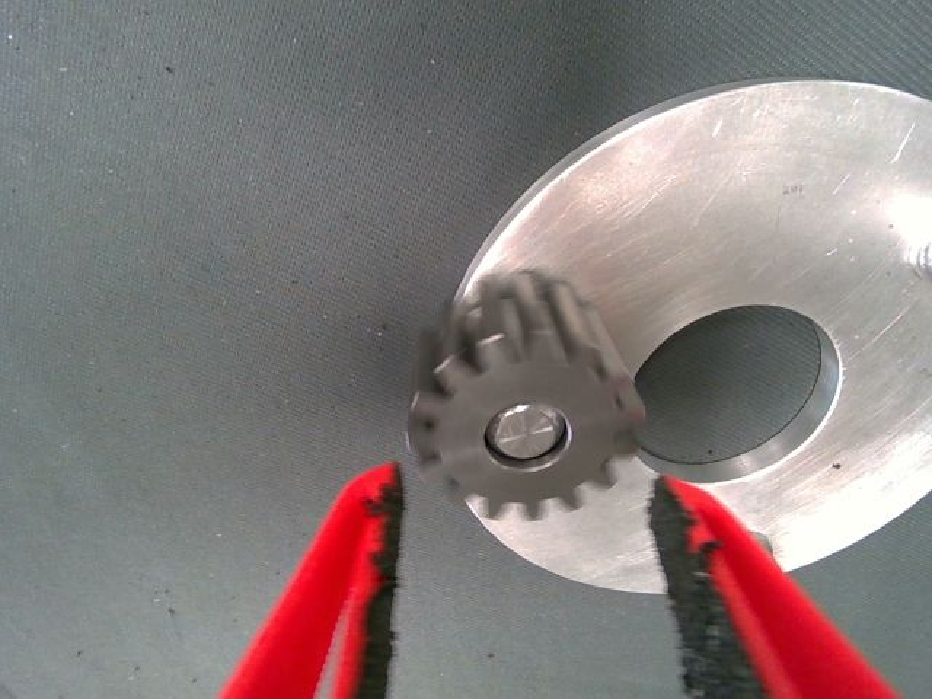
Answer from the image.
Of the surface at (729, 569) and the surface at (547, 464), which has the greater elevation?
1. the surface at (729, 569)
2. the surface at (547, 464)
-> 1. the surface at (729, 569)
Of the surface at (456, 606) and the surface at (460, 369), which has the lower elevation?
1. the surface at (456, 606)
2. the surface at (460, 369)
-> 1. the surface at (456, 606)
